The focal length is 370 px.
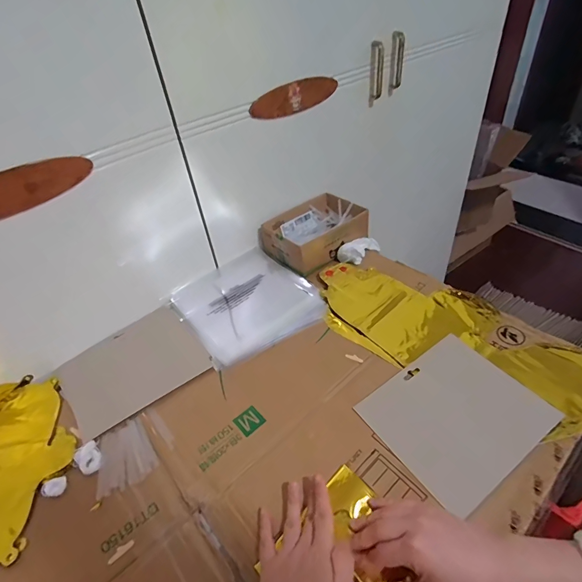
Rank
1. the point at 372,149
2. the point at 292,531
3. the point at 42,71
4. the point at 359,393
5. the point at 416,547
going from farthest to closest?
the point at 372,149, the point at 42,71, the point at 359,393, the point at 292,531, the point at 416,547

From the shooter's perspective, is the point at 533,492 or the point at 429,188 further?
the point at 429,188

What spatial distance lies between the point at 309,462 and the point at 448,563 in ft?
0.564

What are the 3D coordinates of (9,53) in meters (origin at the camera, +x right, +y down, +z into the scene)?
(-0.438, -0.369, 0.570)

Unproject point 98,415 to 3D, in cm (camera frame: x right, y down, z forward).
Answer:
(-27.6, 17.9, 52.5)

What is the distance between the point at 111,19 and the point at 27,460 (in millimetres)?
665

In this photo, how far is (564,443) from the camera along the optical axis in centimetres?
42.9

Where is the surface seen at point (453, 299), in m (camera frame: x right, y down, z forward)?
(0.274, 0.015, 0.618)

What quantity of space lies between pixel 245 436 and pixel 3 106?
2.114ft

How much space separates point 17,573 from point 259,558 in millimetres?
256

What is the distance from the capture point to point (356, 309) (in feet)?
2.022

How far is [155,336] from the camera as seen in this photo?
64.0cm

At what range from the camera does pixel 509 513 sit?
15.14 inches

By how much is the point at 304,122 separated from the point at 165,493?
1187mm

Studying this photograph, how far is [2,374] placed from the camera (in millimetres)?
539

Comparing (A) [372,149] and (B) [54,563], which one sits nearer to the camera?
(B) [54,563]

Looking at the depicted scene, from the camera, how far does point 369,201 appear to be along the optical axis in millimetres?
1437

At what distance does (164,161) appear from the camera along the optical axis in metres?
0.625

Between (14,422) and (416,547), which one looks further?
(14,422)

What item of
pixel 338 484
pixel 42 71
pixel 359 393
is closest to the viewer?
pixel 338 484

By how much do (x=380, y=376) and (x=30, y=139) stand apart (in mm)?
690

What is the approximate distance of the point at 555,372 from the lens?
503 mm

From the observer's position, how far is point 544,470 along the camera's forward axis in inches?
16.32
